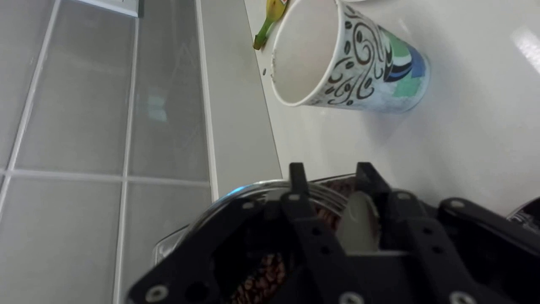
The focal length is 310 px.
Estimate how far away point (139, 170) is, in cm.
35.8
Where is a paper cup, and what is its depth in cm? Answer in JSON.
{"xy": [346, 66], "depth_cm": 20.4}
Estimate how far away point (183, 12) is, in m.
0.544
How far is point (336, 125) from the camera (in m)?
0.354
